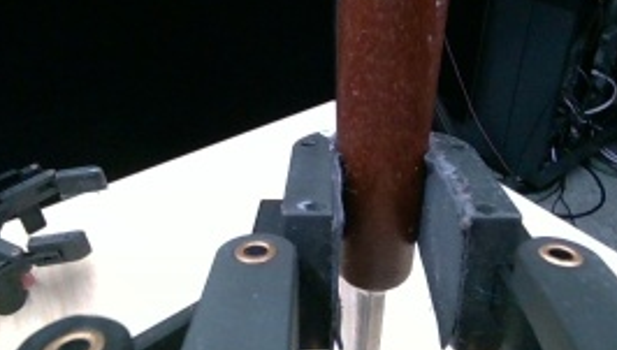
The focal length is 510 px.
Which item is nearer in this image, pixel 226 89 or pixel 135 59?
pixel 135 59

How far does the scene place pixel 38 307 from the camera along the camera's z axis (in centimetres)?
47.5

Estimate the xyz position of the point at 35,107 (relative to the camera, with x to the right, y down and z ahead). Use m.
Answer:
(-0.557, -0.139, 1.042)

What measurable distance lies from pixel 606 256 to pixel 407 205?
48.3cm

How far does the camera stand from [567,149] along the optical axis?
1544 mm

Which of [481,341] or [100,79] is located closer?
[481,341]

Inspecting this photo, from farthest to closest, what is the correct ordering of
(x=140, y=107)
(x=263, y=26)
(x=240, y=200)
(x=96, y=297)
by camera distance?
(x=263, y=26), (x=140, y=107), (x=240, y=200), (x=96, y=297)

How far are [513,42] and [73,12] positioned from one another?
1.093 meters

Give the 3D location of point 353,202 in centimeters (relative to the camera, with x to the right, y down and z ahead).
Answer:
(0.9, 0.5, 9.6)

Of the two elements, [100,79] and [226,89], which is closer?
[100,79]

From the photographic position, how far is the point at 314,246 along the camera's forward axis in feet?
0.245

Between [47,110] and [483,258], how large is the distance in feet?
3.756

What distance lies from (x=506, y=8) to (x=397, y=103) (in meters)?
1.405

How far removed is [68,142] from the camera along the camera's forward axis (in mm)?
1114

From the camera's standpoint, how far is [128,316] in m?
0.462

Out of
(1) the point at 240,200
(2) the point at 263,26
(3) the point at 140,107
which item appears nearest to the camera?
(1) the point at 240,200

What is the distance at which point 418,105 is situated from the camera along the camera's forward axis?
8.4 cm

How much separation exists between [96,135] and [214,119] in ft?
0.947

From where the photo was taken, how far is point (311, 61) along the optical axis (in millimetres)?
1407

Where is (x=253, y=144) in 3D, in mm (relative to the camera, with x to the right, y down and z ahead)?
(-71, -41, 669)

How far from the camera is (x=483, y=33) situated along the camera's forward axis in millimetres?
1410

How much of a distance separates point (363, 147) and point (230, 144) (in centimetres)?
59.3

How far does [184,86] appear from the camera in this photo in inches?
47.63
